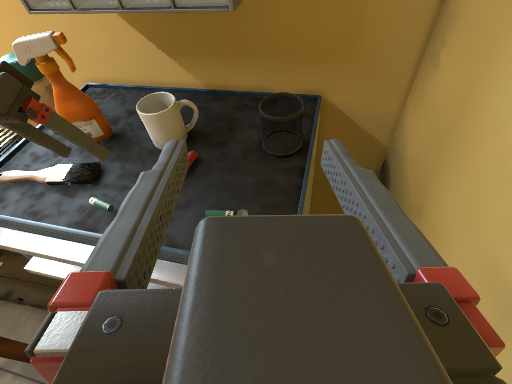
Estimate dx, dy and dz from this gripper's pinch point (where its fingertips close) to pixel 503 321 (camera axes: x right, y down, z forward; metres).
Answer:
(0.215, 0.136, 0.072)

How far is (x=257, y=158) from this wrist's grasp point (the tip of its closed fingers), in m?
0.397

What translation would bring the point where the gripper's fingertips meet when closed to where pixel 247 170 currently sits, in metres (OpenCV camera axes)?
(-0.016, -0.019, 0.376)

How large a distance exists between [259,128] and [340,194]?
509 millimetres

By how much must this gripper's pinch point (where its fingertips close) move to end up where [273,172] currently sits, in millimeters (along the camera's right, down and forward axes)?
(34, -14, 366)

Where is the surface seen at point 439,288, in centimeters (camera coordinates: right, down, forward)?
(4.3, 2.2, 6.4)

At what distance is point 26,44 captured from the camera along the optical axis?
0.483 metres

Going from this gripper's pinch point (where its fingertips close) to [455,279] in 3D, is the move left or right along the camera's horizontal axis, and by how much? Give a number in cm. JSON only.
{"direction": "right", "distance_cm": 5.6}

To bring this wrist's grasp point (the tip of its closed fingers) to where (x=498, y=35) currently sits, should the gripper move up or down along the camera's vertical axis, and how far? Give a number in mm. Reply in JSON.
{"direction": "up", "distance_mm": 149}

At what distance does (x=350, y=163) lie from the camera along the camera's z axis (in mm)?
137

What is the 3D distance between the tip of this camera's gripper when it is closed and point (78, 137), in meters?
0.309

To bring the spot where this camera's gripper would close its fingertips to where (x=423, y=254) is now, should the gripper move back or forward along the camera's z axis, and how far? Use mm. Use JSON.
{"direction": "back", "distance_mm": 81}

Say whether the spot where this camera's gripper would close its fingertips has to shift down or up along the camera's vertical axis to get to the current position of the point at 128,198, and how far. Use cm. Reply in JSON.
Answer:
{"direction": "down", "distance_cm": 2.6}

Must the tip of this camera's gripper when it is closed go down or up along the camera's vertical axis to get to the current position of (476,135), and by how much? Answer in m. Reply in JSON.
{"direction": "up", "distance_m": 0.042}

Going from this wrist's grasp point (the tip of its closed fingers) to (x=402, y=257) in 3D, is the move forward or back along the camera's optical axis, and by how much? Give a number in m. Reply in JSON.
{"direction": "back", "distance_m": 0.081}

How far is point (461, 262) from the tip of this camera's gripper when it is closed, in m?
0.299

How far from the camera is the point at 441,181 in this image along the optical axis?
397 millimetres

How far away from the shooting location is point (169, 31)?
2.096ft

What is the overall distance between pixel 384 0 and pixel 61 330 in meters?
0.641

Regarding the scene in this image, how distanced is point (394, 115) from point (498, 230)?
1.557 feet
